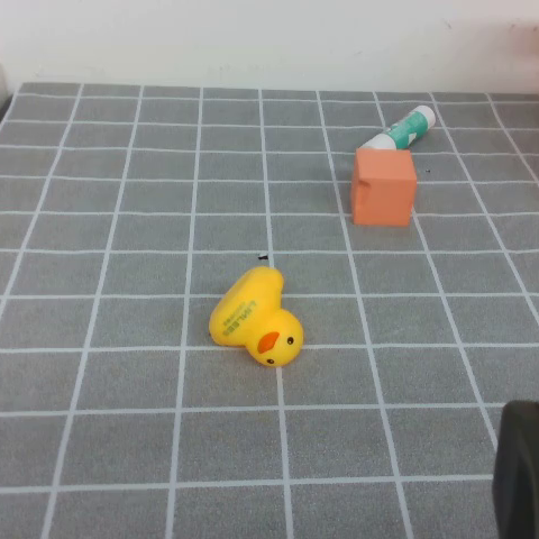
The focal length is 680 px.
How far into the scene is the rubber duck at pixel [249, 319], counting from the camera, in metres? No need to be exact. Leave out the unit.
0.33
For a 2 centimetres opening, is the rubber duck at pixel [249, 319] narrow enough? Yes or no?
no
